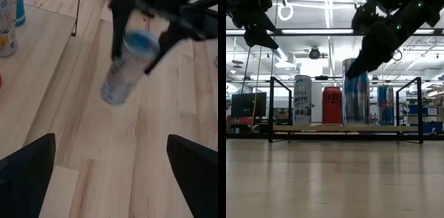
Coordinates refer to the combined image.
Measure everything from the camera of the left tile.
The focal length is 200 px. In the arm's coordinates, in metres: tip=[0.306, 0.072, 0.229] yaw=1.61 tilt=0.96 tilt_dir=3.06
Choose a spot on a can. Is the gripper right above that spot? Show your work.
Can: at (124, 67)
Spot straight below the gripper: (82, 208)
Error right in the picture ≈ 0.040 m
Error up in the picture ≈ 0.156 m
Picture right, in the arm's axes = (cos(yaw), sin(yaw)) = (cos(1.61), sin(1.61)) = (-0.039, 0.999)
Picture up, in the arm's axes = (-sin(yaw), cos(yaw)) = (-0.999, -0.039)
Move = error right × picture right + error up × picture up = 0.040 × (-0.039, 0.999) + 0.156 × (-0.999, -0.039) = (-0.157, 0.034) m
Goal = tip + move = (0.306, 0.072) + (-0.157, 0.034) = (0.149, 0.106) m
Distance to move = √((-0.157)² + 0.034²) = 0.161 m
Lined up (within 0.02 m)? 0.161 ≥ 0.02, so no
